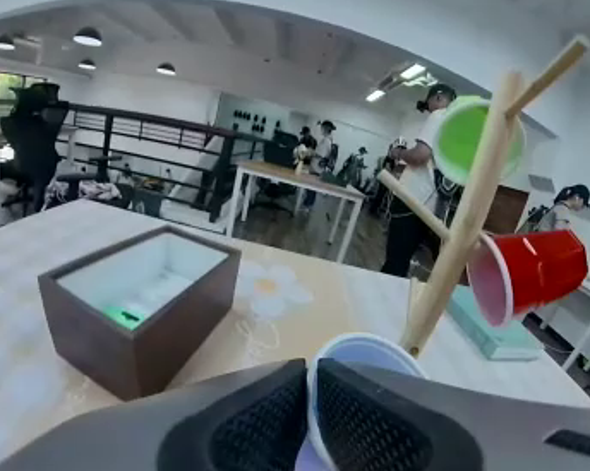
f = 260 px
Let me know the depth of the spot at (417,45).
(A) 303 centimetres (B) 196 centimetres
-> (B)
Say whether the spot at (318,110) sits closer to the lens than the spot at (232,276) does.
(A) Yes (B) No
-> (B)
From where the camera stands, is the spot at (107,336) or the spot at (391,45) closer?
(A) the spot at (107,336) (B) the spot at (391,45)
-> (A)
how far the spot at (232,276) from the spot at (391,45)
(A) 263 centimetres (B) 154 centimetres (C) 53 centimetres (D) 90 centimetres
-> (A)
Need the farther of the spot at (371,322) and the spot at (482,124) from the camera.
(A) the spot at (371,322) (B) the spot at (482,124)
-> (A)
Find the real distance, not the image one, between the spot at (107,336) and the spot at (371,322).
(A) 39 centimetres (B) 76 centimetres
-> (A)
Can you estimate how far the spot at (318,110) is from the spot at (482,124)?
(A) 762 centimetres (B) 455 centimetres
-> (B)
